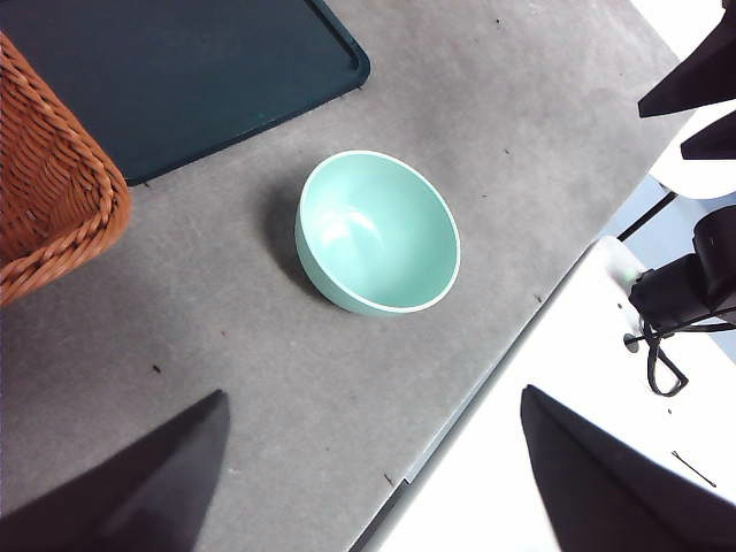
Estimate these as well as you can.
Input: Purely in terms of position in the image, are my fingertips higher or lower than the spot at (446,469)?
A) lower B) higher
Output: B)
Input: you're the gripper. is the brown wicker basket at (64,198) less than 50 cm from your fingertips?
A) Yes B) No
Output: A)
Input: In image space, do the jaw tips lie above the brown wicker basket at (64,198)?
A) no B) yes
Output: A)
